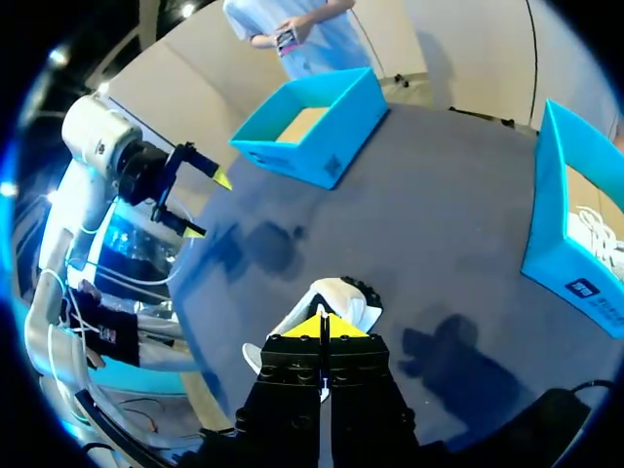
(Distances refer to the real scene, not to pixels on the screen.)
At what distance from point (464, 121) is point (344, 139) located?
303 mm

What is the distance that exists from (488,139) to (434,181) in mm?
189

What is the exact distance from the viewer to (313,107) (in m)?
0.640

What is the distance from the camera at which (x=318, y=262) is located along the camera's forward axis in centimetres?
39.2

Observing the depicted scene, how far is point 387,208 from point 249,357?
1.073 ft

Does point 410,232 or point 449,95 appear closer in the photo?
point 410,232

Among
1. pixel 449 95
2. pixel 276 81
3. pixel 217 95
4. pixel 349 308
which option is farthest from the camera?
pixel 276 81

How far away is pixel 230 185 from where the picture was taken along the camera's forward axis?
0.272 m

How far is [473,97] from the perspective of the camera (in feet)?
2.995

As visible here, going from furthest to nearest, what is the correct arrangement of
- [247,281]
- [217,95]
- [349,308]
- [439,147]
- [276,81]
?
[276,81] → [217,95] → [247,281] → [439,147] → [349,308]

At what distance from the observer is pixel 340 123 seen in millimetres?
375

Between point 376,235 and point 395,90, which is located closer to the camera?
point 376,235

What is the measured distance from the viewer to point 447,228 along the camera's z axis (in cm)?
29.8

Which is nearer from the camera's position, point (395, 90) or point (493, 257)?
point (493, 257)

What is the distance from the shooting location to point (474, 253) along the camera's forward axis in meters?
0.261

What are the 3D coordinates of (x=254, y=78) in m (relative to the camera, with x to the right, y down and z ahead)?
(-0.683, -1.550, 1.430)

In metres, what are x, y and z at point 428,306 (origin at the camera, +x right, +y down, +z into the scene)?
(0.154, 0.101, 0.271)

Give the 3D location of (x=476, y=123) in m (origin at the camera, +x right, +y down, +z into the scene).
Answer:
(0.354, -0.275, 0.328)

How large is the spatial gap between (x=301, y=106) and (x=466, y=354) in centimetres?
86.5

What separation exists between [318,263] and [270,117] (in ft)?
1.788

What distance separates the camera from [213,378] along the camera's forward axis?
40.7 centimetres

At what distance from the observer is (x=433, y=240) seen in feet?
0.997

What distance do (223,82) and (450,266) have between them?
2100 millimetres
